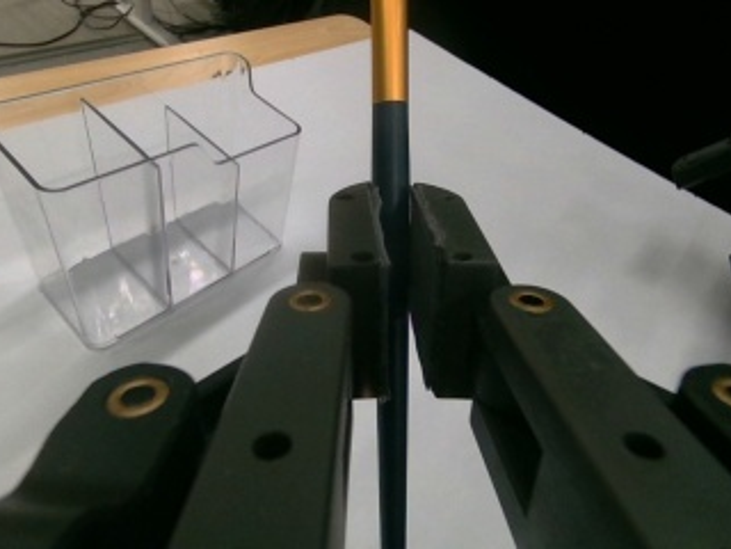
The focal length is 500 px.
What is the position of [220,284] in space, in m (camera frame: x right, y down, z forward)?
(-0.084, 0.006, 0.287)

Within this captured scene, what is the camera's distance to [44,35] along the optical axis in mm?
1632

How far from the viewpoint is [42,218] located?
18.2 cm

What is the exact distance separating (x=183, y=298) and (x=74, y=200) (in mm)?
101

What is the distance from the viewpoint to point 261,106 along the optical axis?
269mm

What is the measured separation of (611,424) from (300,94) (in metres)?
0.44

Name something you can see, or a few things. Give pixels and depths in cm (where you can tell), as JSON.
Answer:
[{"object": "dark stick", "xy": [391, 161]}, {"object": "white desk", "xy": [565, 172], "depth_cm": 46.3}, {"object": "clear three-compartment box", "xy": [135, 195]}]

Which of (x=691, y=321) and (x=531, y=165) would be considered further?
(x=531, y=165)

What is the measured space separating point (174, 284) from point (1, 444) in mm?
99

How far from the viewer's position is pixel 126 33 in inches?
68.93

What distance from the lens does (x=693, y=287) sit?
15.24 inches

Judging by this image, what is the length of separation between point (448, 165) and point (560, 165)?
122 millimetres

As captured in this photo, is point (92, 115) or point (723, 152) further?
point (723, 152)

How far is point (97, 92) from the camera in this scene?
0.22 m

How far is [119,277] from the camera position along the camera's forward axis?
0.737 ft

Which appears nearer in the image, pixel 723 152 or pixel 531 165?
pixel 723 152

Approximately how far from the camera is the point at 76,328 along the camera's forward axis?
23.8 centimetres

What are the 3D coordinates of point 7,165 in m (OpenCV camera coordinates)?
(-0.132, -0.040, 0.181)
